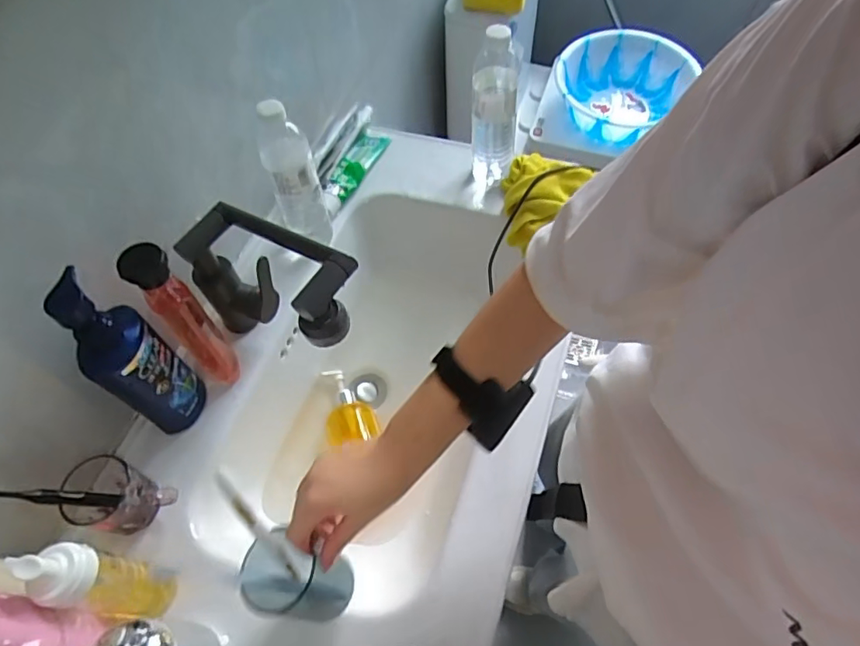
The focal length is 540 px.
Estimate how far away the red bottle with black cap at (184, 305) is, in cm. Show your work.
Endpoints: (125, 249), (239, 377)
True size ≈ 19.0 cm
Size in pixels = sqrt((239 - 125)^2 + (377 - 249)^2) = 171 px
Distance = focal length * true size / size in pixels = 540 * 19.0 / 171 = 60.0 cm
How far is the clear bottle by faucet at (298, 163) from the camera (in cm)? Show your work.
Endpoints: (268, 99), (315, 241)
True size ≈ 19.5 cm
Size in pixels = sqrt((315 - 268)^2 + (241 - 99)^2) = 150 px
Distance = focal length * true size / size in pixels = 540 * 19.5 / 150 = 70.2 cm
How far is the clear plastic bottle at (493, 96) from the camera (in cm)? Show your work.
Endpoints: (498, 23), (486, 188)
True size ≈ 23.5 cm
Size in pixels = sqrt((498 - 486)^2 + (188 - 23)^2) = 165 px
Distance = focal length * true size / size in pixels = 540 * 23.5 / 165 = 76.9 cm
